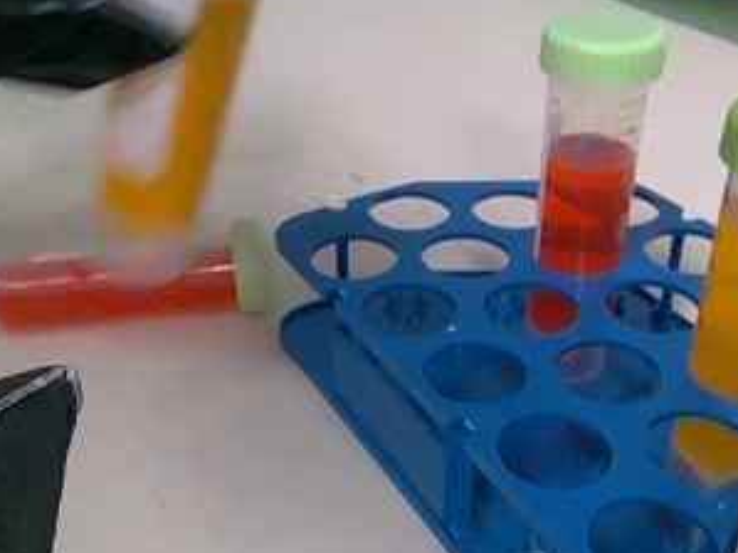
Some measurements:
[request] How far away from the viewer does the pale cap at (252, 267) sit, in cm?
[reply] 35.5
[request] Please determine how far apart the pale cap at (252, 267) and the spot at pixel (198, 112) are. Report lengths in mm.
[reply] 101
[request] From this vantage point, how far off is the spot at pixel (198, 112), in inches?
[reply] 10.3
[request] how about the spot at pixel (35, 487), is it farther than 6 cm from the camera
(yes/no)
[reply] Yes
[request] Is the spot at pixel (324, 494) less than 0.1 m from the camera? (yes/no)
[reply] No
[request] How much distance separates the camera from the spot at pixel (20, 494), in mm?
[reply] 81
